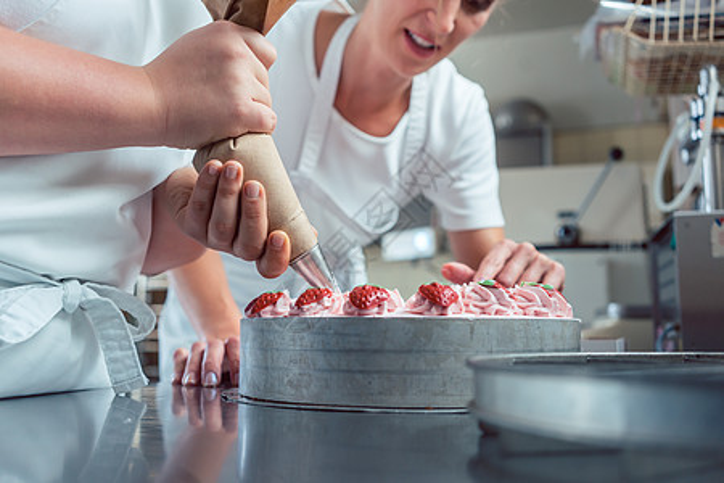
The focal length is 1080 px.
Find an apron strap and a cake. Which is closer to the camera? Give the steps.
Apron strap: pixel (325, 97), depth ~ 124.6 cm
Cake: pixel (419, 303), depth ~ 85.0 cm
Comparison: 85.0 < 124.6
Closer to the camera: cake
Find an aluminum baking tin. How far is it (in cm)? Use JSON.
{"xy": [383, 359], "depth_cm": 80.3}
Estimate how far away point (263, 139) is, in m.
0.85
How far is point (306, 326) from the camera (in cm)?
82.4
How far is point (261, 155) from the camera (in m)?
0.85
